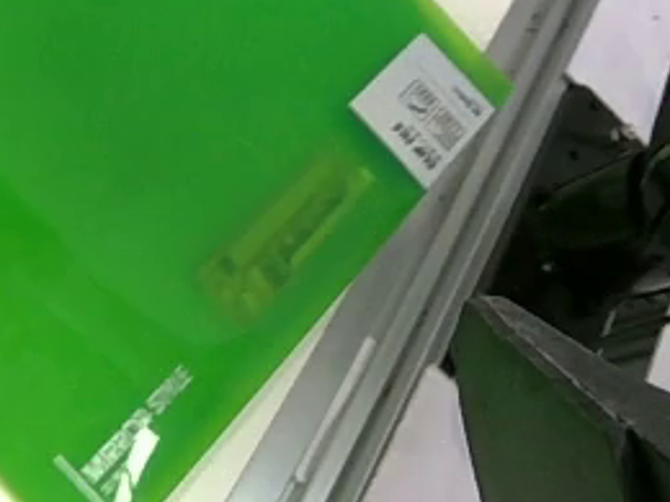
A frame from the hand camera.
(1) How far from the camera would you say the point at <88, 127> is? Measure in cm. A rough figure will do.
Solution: 38
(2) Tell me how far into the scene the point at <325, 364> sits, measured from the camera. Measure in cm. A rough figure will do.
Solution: 42
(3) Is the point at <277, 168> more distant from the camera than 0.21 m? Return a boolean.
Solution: true
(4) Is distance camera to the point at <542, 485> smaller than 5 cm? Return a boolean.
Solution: false
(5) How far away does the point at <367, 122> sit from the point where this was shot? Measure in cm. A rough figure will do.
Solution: 46
